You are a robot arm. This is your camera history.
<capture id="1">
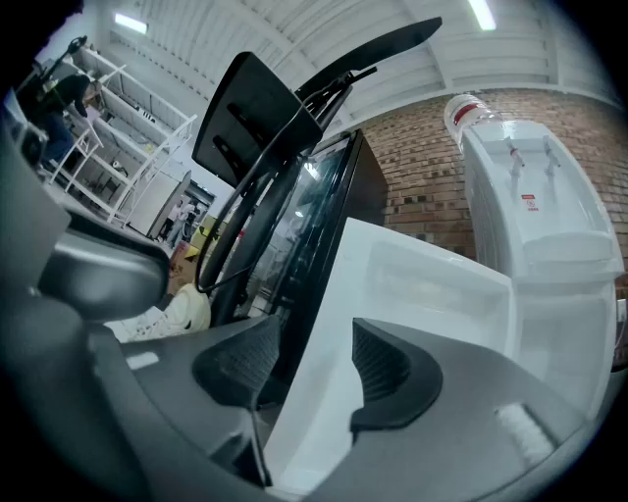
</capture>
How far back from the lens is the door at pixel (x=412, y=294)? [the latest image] About 5.1 inches
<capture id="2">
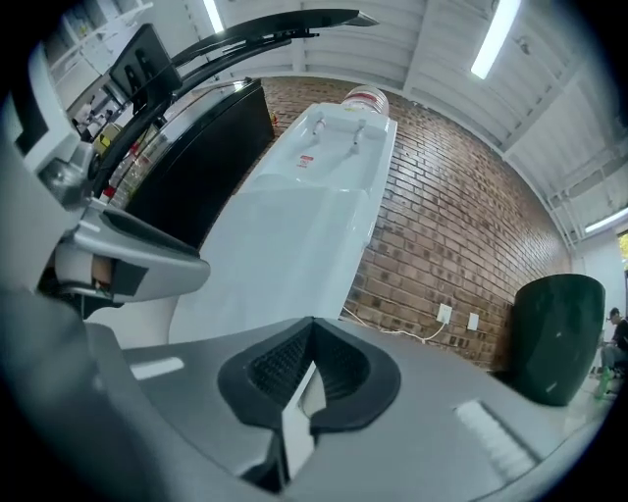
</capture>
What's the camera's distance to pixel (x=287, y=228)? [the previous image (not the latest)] About 16.9 inches
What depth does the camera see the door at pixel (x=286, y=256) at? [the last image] About 9.0 inches
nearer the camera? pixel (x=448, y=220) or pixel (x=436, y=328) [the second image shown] Pixel (x=436, y=328)
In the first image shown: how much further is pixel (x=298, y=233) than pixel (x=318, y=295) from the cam About 2.4 inches
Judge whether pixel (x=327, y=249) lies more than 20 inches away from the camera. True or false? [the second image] False
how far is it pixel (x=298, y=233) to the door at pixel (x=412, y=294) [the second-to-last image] About 12.9 inches
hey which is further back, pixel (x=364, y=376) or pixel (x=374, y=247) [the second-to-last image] Pixel (x=374, y=247)
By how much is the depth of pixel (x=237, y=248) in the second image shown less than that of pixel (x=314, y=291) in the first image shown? 4.1 inches
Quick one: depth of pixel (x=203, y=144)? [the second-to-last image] About 13.9 inches
